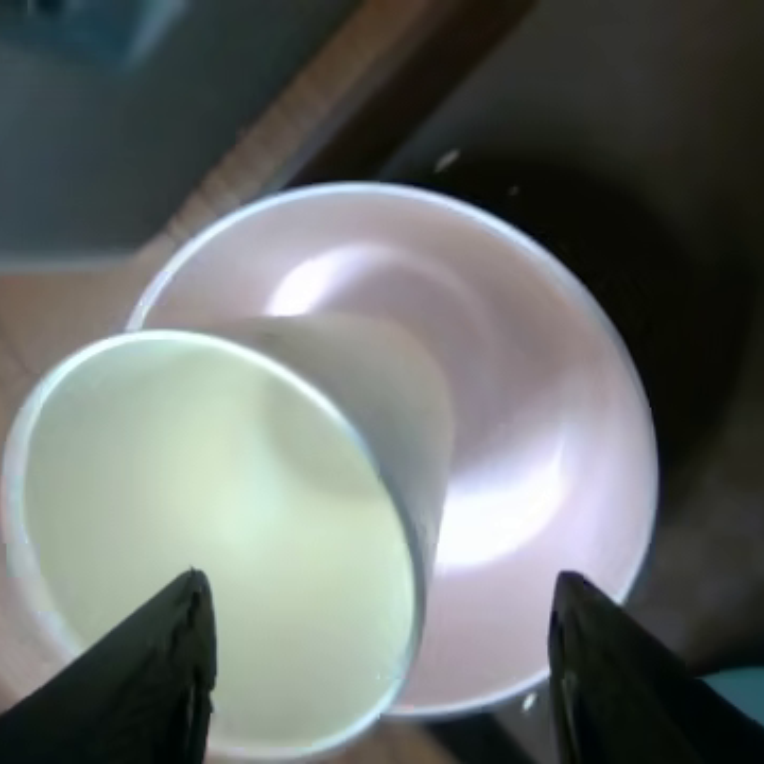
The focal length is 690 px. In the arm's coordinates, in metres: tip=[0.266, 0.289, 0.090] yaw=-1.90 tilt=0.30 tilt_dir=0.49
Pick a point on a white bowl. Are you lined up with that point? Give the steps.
White bowl: at (529, 467)
Going straight down, the gripper lands at: (449, 445)
Offset right in the image ≈ 0.020 m
Offset up in the image ≈ -0.002 m
Image right, in the arm's axes = (cos(yaw), sin(yaw)) = (cos(-1.90), sin(-1.90)) = (-0.323, -0.946)
Image up, in the arm's axes = (-sin(yaw), cos(yaw)) = (0.946, -0.323)
Move = offset right × image right + offset up × image up = 0.020 × (-0.323, -0.946) + (-0.002) × (0.946, -0.323) = (-0.008, -0.018) m
New position = tip + move = (0.266, 0.289) + (-0.008, -0.018) = (0.258, 0.271) m
Distance to move = √((-0.008)² + (-0.018)²) = 0.01970 m
Lined up (within 0.02 m)? 0.01970 < 0.02, so yes
